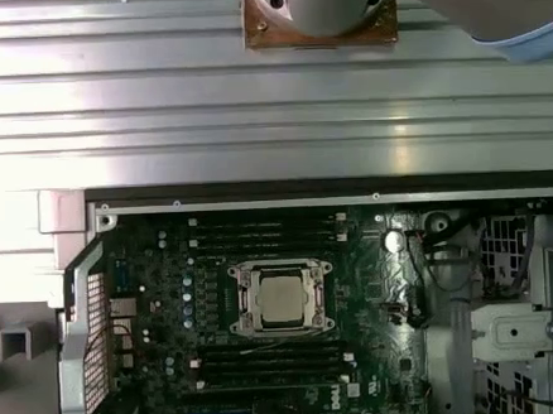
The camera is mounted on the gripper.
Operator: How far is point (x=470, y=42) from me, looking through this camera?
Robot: It's roughly 54.0 centimetres from the lens.
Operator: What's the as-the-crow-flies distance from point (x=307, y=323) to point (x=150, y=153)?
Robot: About 23.4 centimetres.
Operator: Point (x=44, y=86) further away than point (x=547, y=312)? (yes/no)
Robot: Yes
